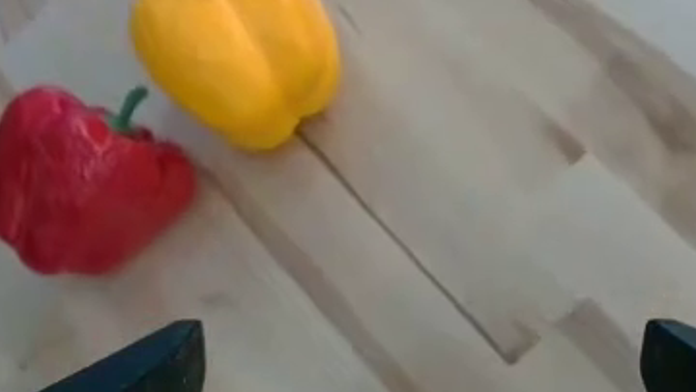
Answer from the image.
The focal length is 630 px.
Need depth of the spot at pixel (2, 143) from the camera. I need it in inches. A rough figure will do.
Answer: About 10 inches from the camera.
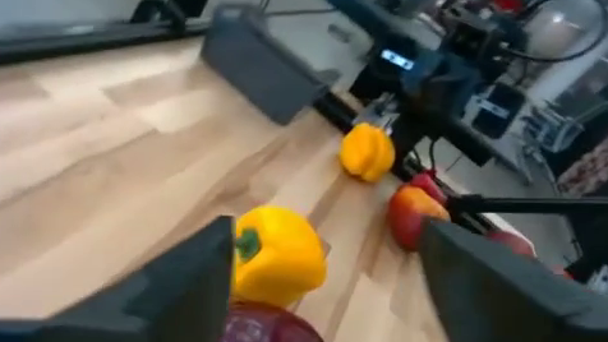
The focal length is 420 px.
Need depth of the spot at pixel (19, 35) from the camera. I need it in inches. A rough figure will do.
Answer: About 16 inches from the camera.
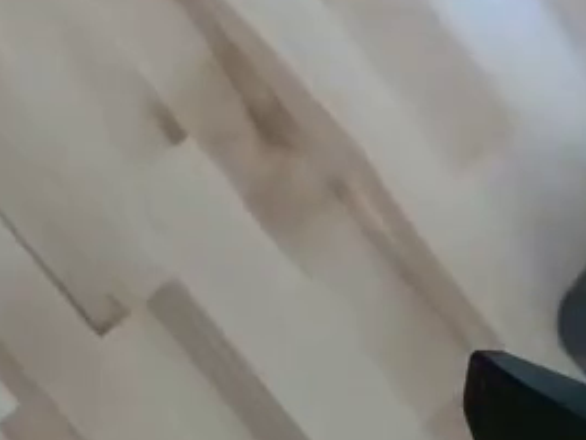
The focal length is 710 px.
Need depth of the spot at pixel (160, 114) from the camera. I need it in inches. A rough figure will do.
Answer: About 12 inches from the camera.
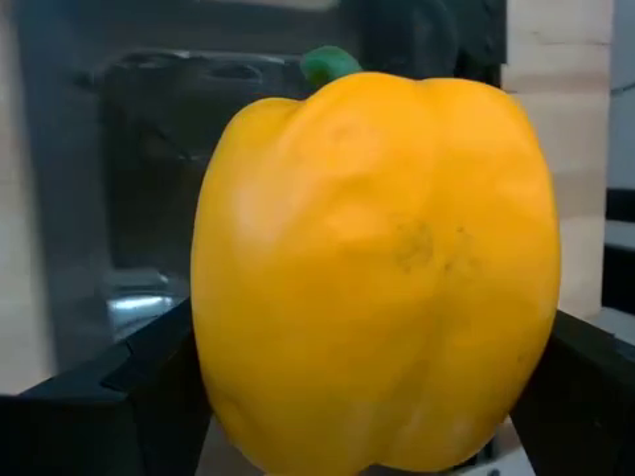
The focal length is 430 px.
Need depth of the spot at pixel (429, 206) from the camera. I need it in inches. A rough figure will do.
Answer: About 3 inches from the camera.
